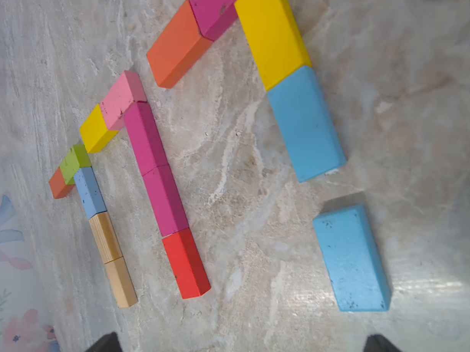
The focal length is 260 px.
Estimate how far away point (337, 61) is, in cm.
15.0
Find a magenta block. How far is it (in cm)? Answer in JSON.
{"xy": [213, 4], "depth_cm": 17.5}
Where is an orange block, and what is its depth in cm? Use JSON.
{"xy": [178, 45], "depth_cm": 19.9}
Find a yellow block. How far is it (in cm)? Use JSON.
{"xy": [268, 28], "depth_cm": 15.6}
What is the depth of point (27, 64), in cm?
40.3
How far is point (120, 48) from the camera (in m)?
0.264
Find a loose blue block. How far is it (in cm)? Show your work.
Position in the image: (353, 258)
Endpoints: (337, 210), (368, 311)
Size in the image = √((368 − 337)² + (311 − 210)²) = 106 px
True size ≈ 5.9 cm
Distance from the camera = focal length × true size ÷ size in the image = 260 × 5.9 ÷ 106 = 14.5 cm
